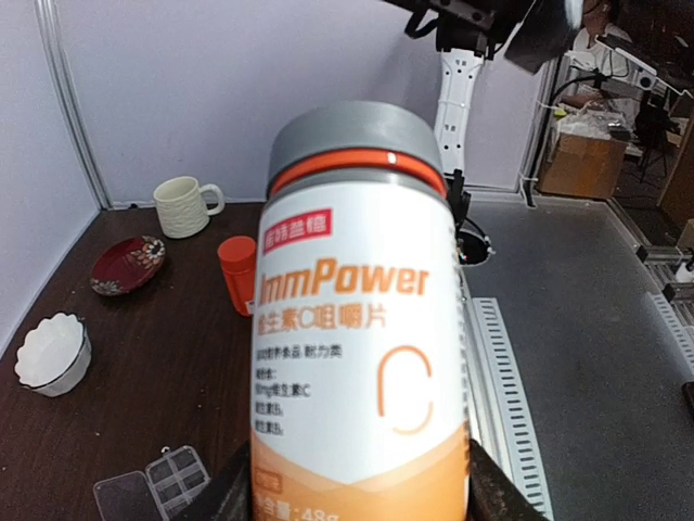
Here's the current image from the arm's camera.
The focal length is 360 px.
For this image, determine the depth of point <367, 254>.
It's 7.1 cm away.
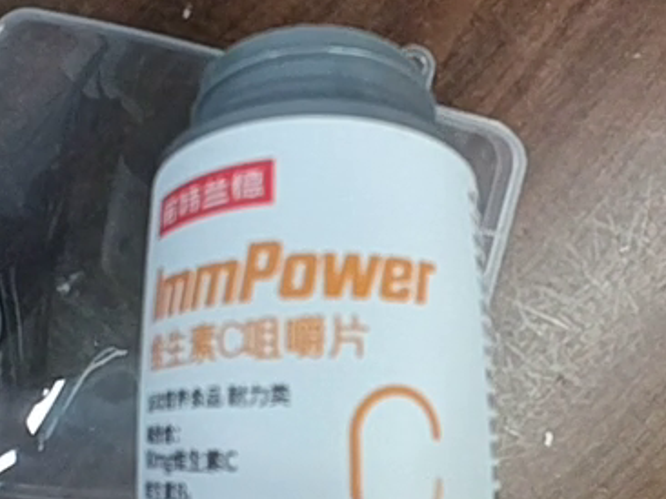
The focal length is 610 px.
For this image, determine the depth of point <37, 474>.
It's 17.1 cm away.
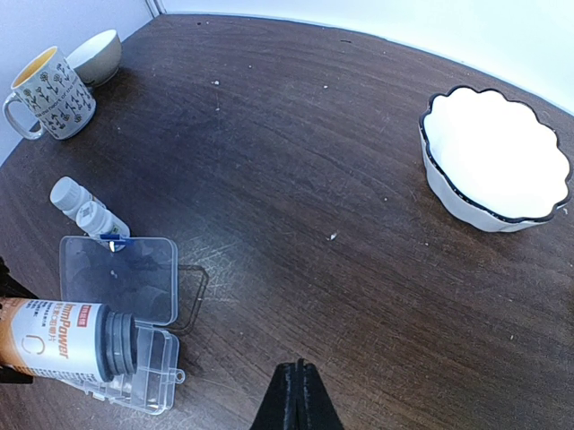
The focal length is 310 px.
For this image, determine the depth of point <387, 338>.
It's 18.8 cm away.
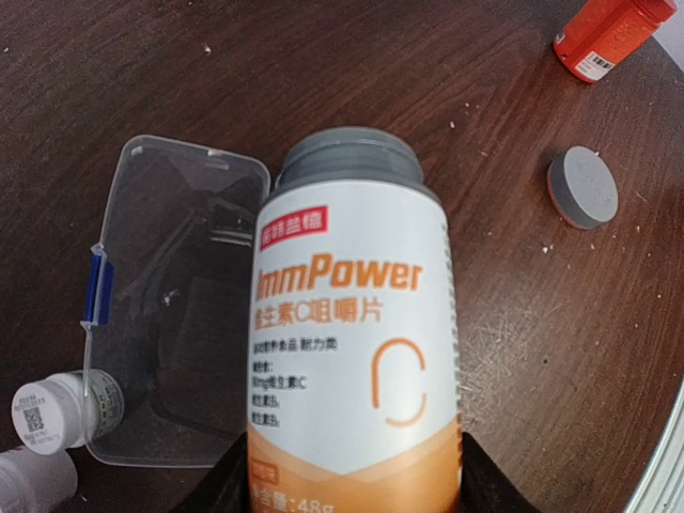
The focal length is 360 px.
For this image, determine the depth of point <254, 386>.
It's 7.2 cm away.
